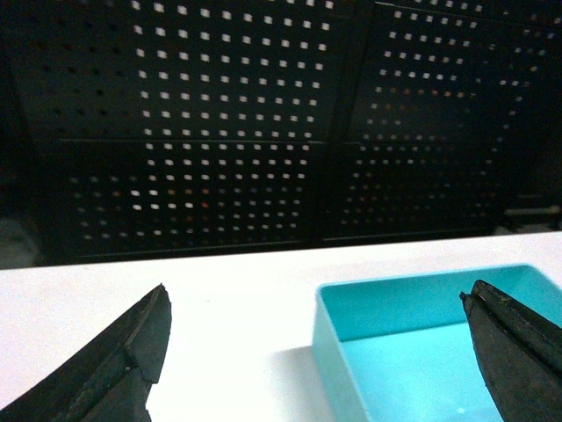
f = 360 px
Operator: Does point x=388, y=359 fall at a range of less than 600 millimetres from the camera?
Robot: yes
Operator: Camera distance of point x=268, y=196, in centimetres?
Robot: 84.1
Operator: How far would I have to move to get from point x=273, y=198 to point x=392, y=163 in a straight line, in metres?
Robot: 0.313
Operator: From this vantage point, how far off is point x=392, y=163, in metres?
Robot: 0.892
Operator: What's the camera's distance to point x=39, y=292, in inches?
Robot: 18.6
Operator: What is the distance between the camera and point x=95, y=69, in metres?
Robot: 0.601
